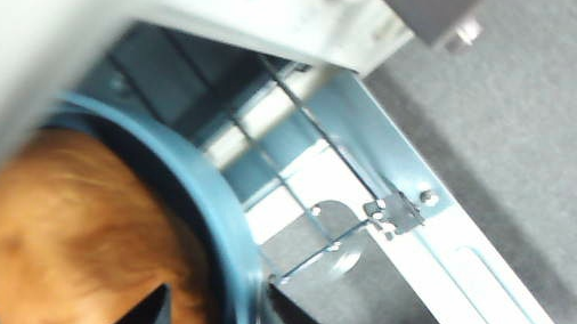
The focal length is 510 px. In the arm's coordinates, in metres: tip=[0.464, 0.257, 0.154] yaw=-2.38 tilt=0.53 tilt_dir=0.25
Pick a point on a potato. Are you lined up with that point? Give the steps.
Potato: at (81, 254)
Where the gripper would land: (251, 277)
Offset right in the picture ≈ -0.033 m
Offset up in the picture ≈ 0.011 m
Picture right, in the arm's axes = (cos(yaw), sin(yaw)) = (cos(-2.38), sin(-2.38)) = (-0.724, -0.690)
Picture up, in the arm's axes = (-sin(yaw), cos(yaw)) = (0.690, -0.724)
Move = offset right × picture right + offset up × picture up = -0.033 × (-0.724, -0.690) + 0.011 × (0.690, -0.724) = (0.031, 0.015) m
Target = tip + move = (0.464, 0.257) + (0.031, 0.015) = (0.495, 0.272) m
Length of the move = √(0.031² + 0.015²) = 0.034 m
Lined up (within 0.02 m)? 0.034 ≥ 0.02, so no
